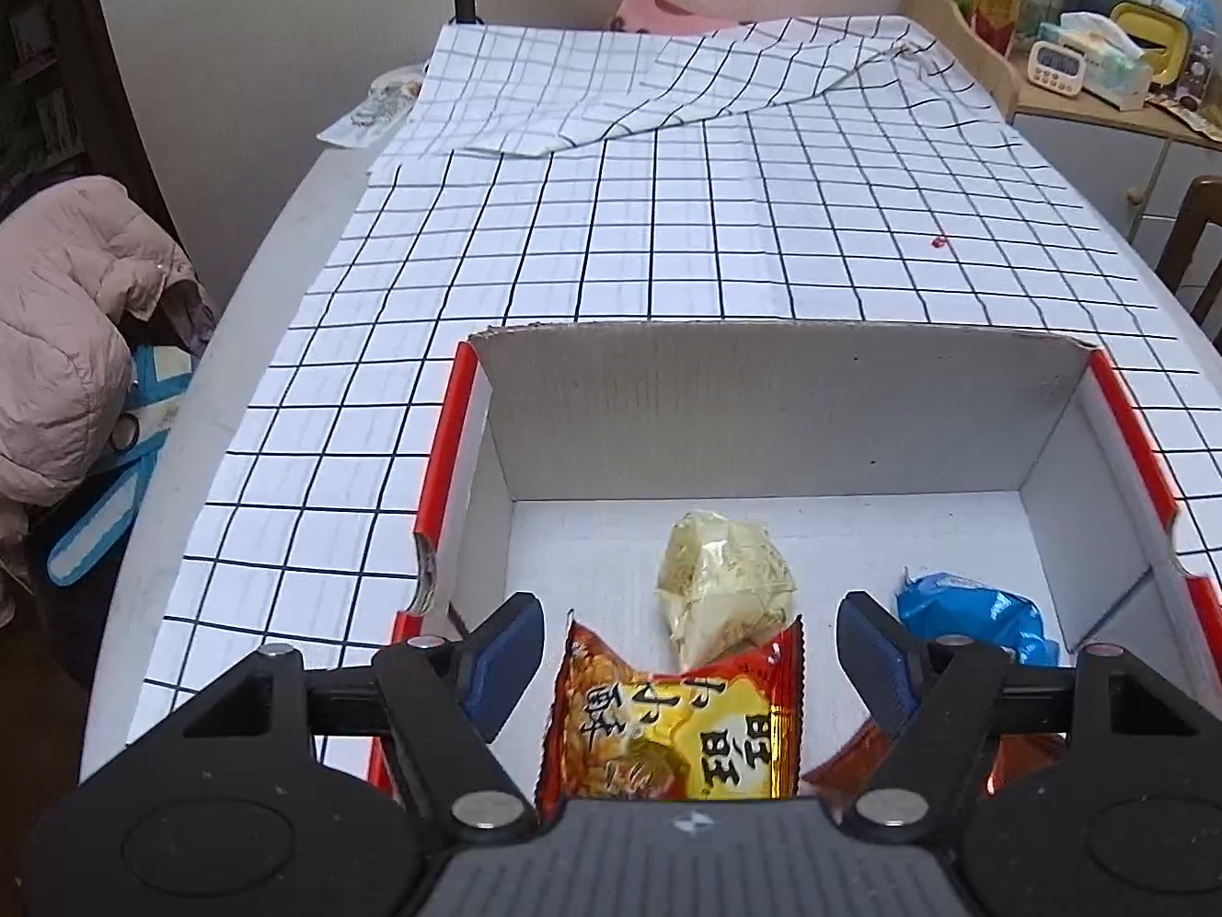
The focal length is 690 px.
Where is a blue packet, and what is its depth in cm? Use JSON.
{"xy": [975, 616], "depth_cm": 24.9}
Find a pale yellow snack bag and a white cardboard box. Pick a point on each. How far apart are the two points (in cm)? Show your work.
Pale yellow snack bag: at (727, 584), depth ≈ 26.1 cm
White cardboard box: at (773, 400), depth ≈ 29.5 cm
Difference in the image plane ≈ 7.6 cm
Depth difference = 29.5 − 26.1 = 3.4 cm
Distance = √(difference in the image plane² + depth difference²) = √(7.6² + 3.4²) = 8.3 cm
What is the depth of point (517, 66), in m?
0.691
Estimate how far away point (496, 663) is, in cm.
10.5
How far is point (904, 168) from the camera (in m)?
0.590
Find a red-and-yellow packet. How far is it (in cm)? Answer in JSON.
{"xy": [676, 726], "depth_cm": 20.6}
